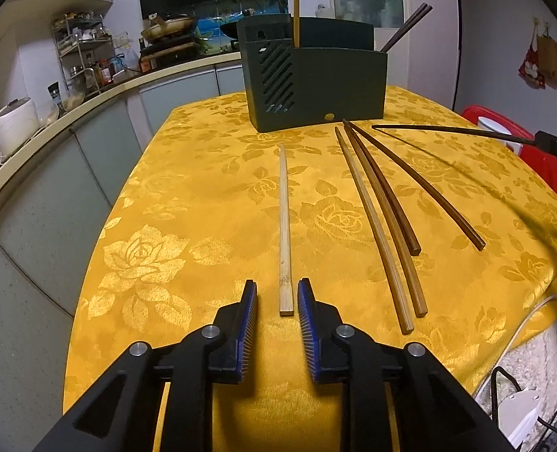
Which has more distance from the camera: the surface at 238,198 or the surface at 215,86?
The surface at 215,86
Which one is deeper in the image, the surface at 348,132 or the surface at 88,139?
The surface at 88,139
How far from the surface at 348,132 is the surface at 252,60? Report lengths in millimetres.
153 millimetres
In this picture, how far from the camera is the surface at 252,60? Report lengths in millimetres.
233 millimetres
